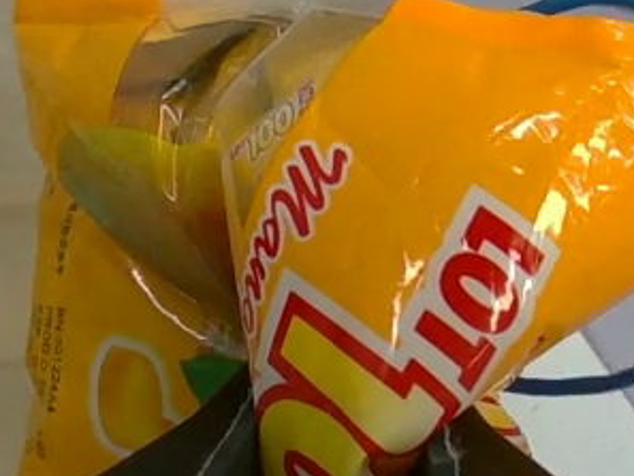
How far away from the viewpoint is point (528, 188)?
10.1 centimetres

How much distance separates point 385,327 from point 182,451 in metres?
0.03

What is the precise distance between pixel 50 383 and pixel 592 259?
11.5 cm

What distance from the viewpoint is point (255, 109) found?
0.12 m

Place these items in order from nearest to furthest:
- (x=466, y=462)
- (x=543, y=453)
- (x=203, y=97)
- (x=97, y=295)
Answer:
(x=466, y=462)
(x=203, y=97)
(x=97, y=295)
(x=543, y=453)

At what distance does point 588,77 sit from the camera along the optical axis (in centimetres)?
10.4

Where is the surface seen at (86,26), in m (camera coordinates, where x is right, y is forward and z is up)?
(-0.041, 0.156, 0.038)

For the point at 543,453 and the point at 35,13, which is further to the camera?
the point at 543,453

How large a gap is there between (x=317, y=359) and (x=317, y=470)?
0.045 feet

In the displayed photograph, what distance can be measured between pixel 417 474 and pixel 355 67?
0.05m

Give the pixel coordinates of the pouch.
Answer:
(406,284)

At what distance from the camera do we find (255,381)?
10.9 cm

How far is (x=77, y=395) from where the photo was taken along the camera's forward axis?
167 mm

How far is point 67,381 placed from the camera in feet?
0.55

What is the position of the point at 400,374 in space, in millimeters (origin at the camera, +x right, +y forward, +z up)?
(10, 99, -16)

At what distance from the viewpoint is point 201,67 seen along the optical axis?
146mm

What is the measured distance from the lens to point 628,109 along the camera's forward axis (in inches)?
4.07

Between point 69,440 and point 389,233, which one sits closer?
point 389,233
